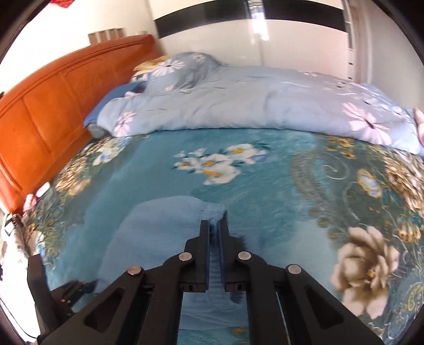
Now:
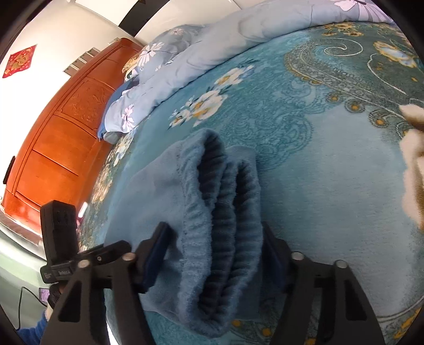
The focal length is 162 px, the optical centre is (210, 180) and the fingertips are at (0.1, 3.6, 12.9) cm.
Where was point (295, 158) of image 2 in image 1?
[281, 245]
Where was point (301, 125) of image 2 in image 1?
[289, 226]
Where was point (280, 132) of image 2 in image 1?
[276, 225]
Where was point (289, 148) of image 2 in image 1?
[279, 238]
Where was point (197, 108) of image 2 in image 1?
[209, 165]
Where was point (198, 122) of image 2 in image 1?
[209, 182]
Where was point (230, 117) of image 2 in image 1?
[241, 196]
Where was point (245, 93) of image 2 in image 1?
[256, 178]
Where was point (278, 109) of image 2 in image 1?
[278, 207]
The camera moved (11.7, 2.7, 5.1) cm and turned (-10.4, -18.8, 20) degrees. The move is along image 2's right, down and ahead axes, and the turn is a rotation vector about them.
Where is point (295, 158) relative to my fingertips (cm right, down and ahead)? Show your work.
In image 1: (281, 245)
Lens distortion: too large to triangulate
Depth ≈ 11.9 cm
Right of the camera ≈ 6.9 cm
Down from the camera ≈ -1.8 cm
From the fingertips = (right, down, depth) - fingertips = (6.9, -1.8, 11.9) - (0.1, 3.6, 12.9) = (6.8, -5.4, -1.0) cm
Would the fingertips close on that exact spot? no
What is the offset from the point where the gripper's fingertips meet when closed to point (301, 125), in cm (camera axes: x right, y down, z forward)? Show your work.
In image 1: (289, 226)
Lens distortion: too large to triangulate
Depth ≈ 12.7 cm
Right of the camera ≈ 8.4 cm
Down from the camera ≈ -5.0 cm
From the fingertips = (right, down, depth) - fingertips = (8.4, -5.0, 12.7) - (0.1, 3.6, 12.9) = (8.3, -8.6, -0.2) cm
Would the fingertips close on that exact spot? no
